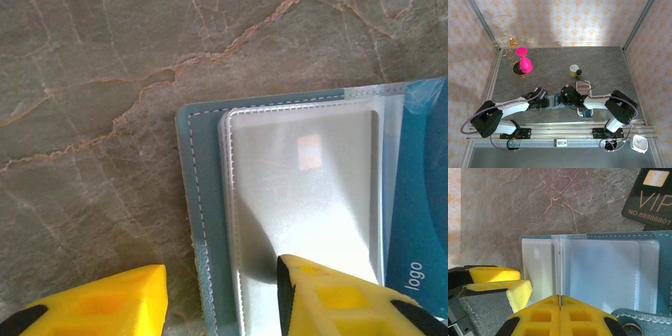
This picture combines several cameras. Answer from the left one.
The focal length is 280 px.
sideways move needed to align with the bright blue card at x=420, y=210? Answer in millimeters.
Right by 70 mm
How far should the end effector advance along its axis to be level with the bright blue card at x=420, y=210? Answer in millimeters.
13 mm
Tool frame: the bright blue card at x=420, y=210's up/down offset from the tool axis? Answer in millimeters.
Up by 16 mm
